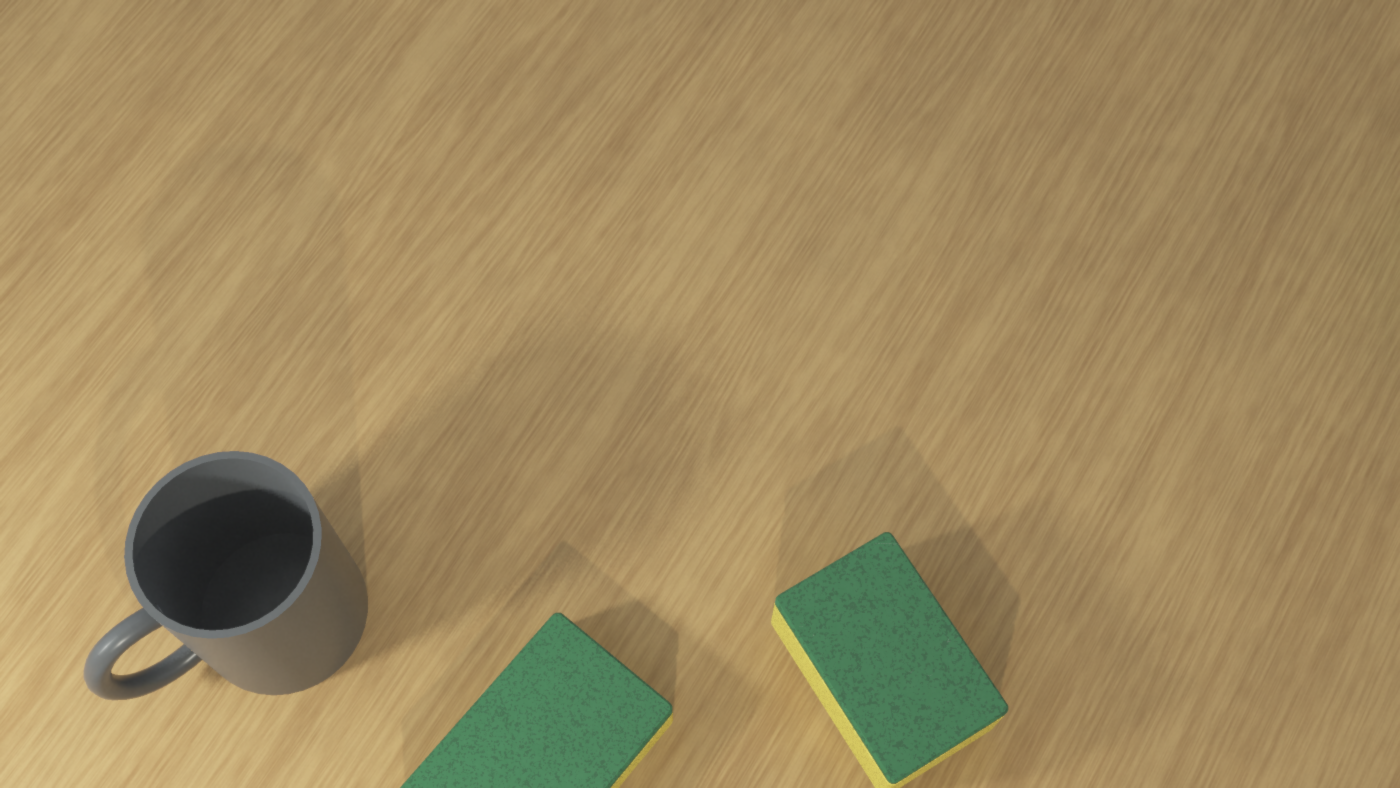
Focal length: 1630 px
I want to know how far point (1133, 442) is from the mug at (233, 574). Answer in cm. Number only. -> 39.6
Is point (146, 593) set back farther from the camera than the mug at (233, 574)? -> nope
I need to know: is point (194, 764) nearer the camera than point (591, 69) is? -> yep
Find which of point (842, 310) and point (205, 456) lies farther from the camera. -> point (842, 310)
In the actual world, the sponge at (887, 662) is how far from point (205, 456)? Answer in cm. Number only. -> 27.6
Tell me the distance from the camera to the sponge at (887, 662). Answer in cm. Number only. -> 64.8
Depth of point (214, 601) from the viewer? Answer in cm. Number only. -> 68.9
